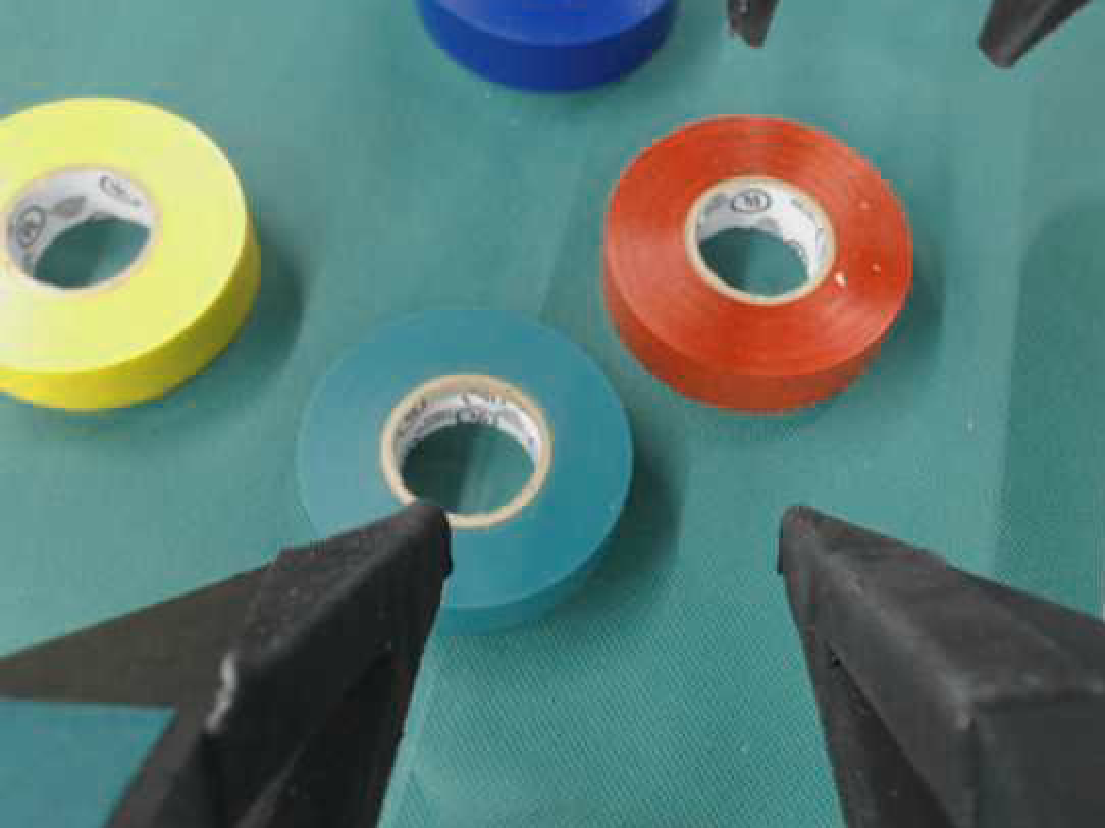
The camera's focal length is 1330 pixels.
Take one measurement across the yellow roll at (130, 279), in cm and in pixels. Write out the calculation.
Real size ~ 7.3 cm
Edges: (130, 102), (130, 404)
Size in the image = 404 - 102 = 302 px
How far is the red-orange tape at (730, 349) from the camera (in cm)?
31.2
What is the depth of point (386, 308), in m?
0.319
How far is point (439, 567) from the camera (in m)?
0.148
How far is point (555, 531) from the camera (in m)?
0.279
